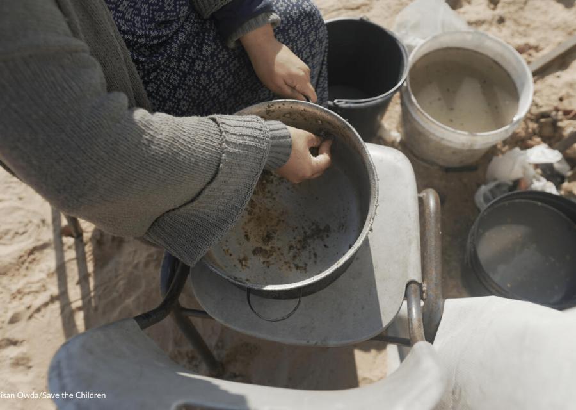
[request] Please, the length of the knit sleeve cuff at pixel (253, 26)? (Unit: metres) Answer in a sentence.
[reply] End to end, the knit sleeve cuff at pixel (253, 26) spans about 0.099 meters.
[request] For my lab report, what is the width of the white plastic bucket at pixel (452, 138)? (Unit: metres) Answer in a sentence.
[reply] Side to side, the width of the white plastic bucket at pixel (452, 138) is about 0.308 meters.
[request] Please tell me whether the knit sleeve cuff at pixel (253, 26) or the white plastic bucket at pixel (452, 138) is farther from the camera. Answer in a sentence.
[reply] Checking the knit sleeve cuff at pixel (253, 26) against the white plastic bucket at pixel (452, 138), the farther from the camera turns out to be the white plastic bucket.
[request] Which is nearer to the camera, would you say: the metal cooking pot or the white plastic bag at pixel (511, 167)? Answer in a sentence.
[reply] Between the white plastic bag at pixel (511, 167) and the metal cooking pot, the nearer to the camera turns out to be the metal cooking pot.
